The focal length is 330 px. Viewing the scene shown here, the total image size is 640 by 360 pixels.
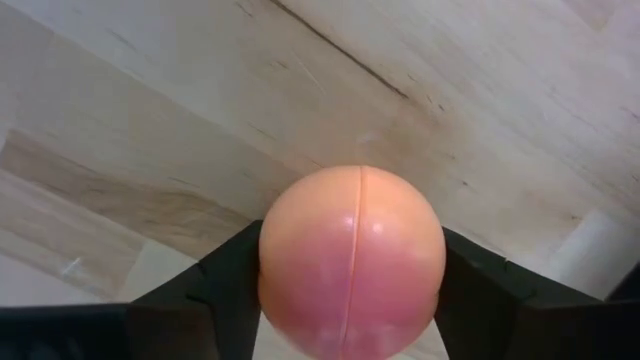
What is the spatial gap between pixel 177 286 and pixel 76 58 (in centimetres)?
7.3

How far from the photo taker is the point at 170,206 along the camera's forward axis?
10.7 cm

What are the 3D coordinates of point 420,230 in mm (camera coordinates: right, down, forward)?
(25, 13, 79)

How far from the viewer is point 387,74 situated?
103 mm

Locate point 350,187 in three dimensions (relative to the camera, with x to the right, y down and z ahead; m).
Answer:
(0.008, 0.002, 0.080)

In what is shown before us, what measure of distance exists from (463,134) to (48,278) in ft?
0.49

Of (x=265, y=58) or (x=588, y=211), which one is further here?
(x=588, y=211)

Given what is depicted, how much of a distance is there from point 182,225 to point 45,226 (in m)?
0.04

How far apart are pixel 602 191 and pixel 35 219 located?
203 millimetres

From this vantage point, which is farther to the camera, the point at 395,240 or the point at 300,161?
the point at 300,161

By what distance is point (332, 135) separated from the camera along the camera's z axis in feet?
0.35

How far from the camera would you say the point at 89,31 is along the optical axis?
89 mm

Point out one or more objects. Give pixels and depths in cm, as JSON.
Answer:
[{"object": "smooth peach-orange ball-shaped toy fruit", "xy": [352, 262], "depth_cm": 7.5}]

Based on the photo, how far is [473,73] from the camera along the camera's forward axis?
0.11 metres

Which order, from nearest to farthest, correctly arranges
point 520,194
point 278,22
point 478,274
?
point 478,274 → point 278,22 → point 520,194

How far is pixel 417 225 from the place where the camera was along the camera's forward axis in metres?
0.08

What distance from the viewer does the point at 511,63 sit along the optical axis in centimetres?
10.7

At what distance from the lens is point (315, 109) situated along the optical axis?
104 millimetres
